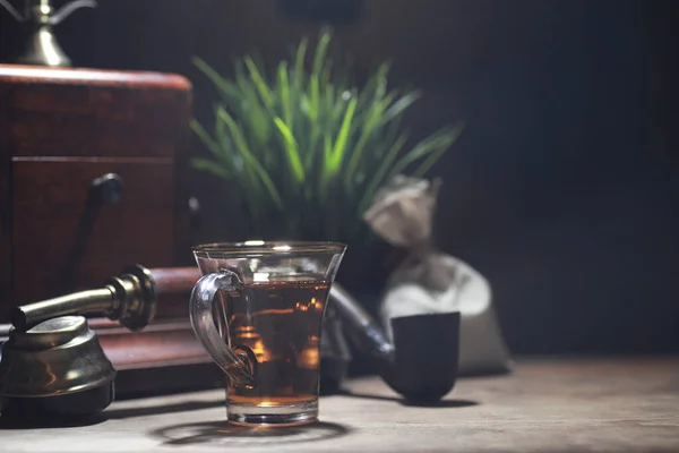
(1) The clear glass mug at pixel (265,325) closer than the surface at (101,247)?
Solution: Yes
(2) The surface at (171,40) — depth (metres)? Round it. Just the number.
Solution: 1.22
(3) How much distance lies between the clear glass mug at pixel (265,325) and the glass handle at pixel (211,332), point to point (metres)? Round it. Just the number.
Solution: 0.04
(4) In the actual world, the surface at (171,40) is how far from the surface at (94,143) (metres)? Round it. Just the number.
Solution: 0.21
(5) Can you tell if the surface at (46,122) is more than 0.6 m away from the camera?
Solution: Yes
